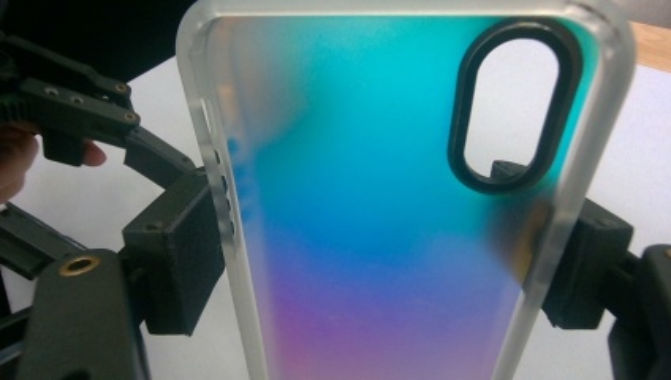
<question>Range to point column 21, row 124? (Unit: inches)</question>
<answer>Point column 21, row 124 sits about 6.6 inches away.</answer>
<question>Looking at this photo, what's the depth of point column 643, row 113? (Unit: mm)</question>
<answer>It's roughly 262 millimetres from the lens.</answer>
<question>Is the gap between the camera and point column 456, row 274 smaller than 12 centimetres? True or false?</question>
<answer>True</answer>
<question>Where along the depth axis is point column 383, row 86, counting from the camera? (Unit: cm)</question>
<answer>Close to 6.6 centimetres.</answer>
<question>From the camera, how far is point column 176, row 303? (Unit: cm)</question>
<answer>It's about 7.5 centimetres away.</answer>
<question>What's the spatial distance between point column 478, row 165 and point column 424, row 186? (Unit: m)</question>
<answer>0.208 metres</answer>
